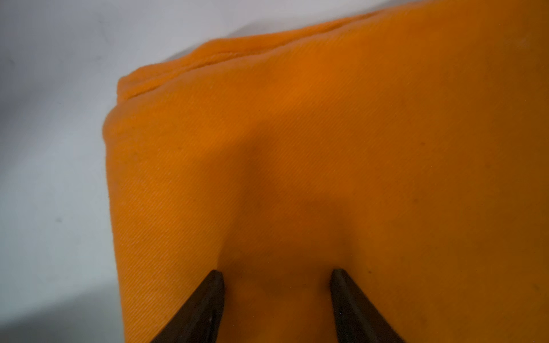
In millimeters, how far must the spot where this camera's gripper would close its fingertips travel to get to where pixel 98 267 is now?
103

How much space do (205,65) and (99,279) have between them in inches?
5.05

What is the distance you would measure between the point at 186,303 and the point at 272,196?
0.169ft

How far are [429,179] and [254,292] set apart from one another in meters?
0.099

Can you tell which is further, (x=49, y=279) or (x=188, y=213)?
(x=49, y=279)

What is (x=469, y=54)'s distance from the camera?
0.317 ft

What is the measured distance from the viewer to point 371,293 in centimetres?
9.1

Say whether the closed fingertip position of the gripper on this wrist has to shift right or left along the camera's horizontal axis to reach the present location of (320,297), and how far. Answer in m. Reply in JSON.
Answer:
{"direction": "right", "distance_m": 0.022}

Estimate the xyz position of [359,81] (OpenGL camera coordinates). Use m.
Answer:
(0.043, 0.041, -0.096)

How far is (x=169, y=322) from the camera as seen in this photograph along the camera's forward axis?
0.063m

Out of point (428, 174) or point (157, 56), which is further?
point (157, 56)

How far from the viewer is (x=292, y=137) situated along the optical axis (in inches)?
3.74

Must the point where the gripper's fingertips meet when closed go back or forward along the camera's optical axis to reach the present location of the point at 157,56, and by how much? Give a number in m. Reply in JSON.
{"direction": "forward", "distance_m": 0.026}

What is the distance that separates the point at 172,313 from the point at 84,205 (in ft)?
0.278

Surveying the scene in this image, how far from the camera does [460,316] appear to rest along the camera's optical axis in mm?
88

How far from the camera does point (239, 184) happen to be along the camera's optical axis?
0.093 m

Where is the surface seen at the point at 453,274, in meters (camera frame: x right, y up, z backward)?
(0.085, -0.046, -0.090)

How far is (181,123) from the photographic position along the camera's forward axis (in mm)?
93

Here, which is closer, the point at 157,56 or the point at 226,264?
the point at 226,264

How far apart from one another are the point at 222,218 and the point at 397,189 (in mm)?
86

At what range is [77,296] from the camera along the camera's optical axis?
11.0 centimetres

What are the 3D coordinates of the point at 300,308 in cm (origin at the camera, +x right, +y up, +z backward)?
(1.3, -6.1, -9.1)

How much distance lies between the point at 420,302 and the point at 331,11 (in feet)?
0.486

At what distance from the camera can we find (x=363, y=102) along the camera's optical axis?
9.6 cm

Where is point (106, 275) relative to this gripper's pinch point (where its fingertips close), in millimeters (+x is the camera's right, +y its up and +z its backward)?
(-96, -5, -14)
